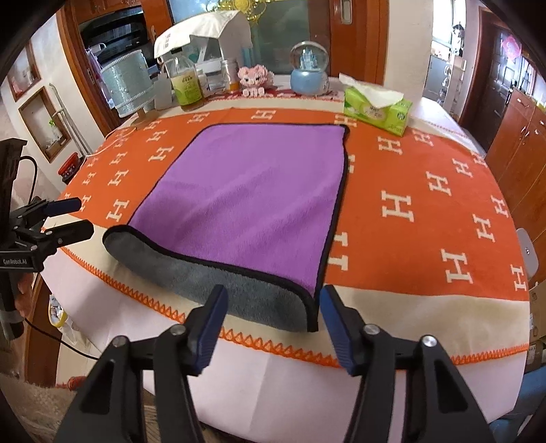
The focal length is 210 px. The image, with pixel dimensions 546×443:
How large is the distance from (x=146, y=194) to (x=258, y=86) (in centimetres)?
41.5

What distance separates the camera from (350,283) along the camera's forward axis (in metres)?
0.20

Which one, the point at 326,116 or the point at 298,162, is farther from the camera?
the point at 326,116

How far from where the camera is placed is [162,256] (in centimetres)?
22.0

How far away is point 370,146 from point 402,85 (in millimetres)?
509

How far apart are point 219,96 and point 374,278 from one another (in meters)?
0.62

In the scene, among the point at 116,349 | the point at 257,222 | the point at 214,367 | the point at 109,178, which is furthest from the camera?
the point at 109,178

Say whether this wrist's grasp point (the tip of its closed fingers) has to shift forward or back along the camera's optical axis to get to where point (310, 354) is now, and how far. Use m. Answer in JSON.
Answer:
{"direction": "forward", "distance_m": 0.035}

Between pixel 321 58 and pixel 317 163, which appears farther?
pixel 321 58

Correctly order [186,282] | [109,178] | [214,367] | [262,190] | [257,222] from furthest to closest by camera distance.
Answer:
1. [109,178]
2. [262,190]
3. [257,222]
4. [186,282]
5. [214,367]

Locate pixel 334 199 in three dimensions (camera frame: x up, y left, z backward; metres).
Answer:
(0.042, -0.075, -0.246)

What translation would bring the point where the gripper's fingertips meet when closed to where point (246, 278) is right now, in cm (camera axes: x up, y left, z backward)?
(-0.5, 2.6, -6.1)

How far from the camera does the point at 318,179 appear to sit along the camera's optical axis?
26.6cm

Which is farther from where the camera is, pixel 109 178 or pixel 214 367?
pixel 109 178

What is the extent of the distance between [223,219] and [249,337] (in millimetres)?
139

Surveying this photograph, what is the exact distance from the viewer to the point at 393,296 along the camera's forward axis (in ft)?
0.59

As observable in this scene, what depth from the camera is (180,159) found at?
334mm

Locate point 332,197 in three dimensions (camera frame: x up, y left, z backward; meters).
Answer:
(0.045, -0.072, -0.248)

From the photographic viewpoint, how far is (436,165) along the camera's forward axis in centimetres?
27.8

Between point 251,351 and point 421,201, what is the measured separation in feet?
0.94

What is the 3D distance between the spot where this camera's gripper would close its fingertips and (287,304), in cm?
4.7

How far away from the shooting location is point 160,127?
45.4 cm

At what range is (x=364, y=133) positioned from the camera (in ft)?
1.10

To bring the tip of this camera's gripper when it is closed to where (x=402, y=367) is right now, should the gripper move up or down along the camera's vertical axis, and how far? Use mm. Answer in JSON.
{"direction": "down", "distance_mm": 17}

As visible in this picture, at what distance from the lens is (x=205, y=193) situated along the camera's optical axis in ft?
0.91

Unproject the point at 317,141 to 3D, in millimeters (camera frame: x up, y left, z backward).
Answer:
(151, -71, -312)

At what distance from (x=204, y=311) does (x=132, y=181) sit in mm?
372
